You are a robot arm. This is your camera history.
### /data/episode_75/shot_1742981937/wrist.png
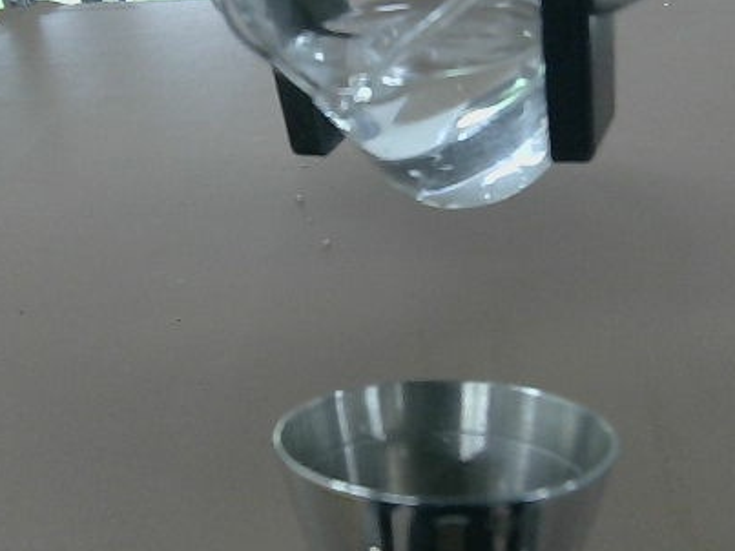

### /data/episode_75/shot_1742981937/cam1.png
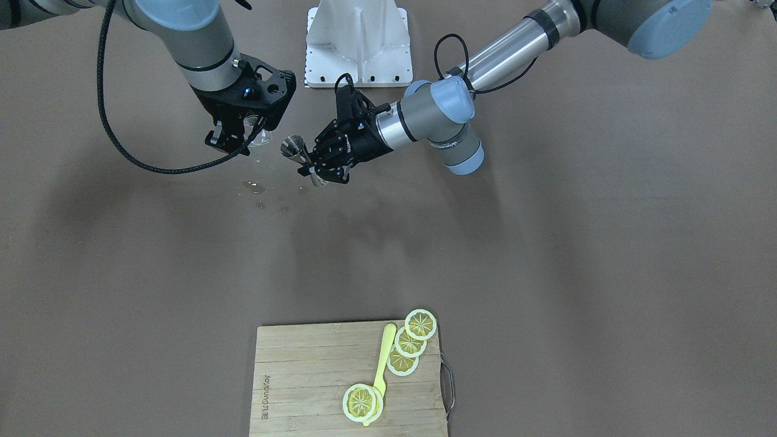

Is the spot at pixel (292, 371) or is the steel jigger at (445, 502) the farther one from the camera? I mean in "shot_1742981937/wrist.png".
the spot at pixel (292, 371)
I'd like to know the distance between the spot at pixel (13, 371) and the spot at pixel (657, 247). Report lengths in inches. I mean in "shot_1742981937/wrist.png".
approx. 14.5 inches
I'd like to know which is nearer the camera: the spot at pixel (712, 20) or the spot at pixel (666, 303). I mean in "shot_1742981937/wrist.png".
the spot at pixel (666, 303)
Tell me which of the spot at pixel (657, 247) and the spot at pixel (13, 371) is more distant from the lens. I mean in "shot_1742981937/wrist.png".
the spot at pixel (657, 247)
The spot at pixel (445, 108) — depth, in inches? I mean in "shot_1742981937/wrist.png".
approx. 5.3 inches
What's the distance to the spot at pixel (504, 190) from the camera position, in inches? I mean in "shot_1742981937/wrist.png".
approx. 5.9 inches
